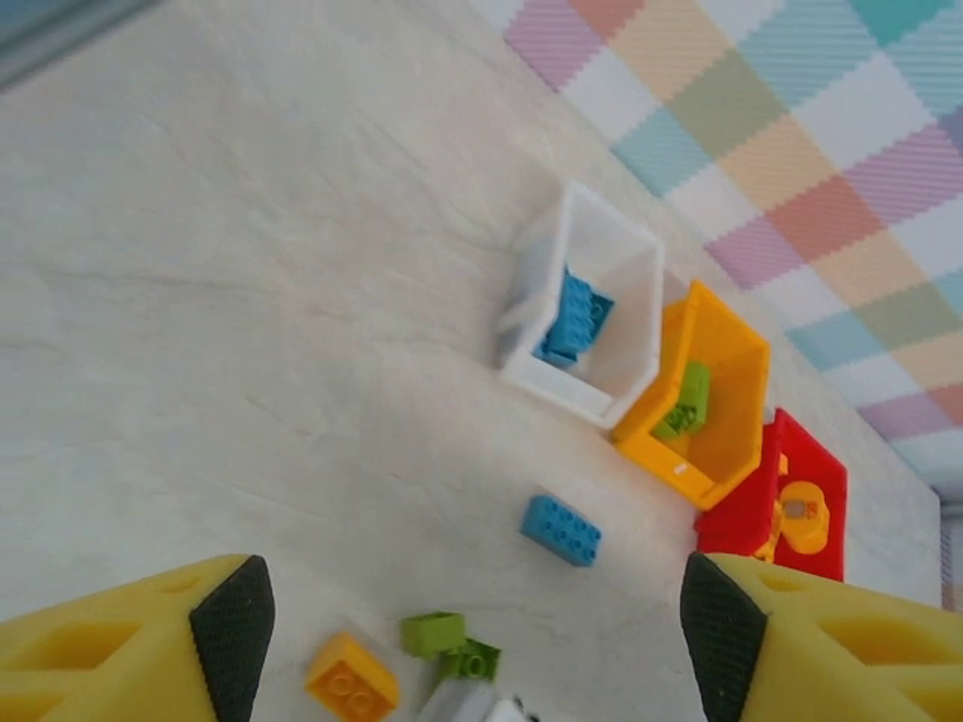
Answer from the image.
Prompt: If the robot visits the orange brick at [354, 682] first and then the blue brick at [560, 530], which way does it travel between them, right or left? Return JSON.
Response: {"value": "right"}

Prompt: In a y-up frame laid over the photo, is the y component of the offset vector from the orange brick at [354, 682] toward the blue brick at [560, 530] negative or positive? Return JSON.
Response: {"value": "positive"}

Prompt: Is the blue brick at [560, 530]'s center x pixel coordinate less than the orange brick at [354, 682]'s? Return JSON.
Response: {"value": "no"}

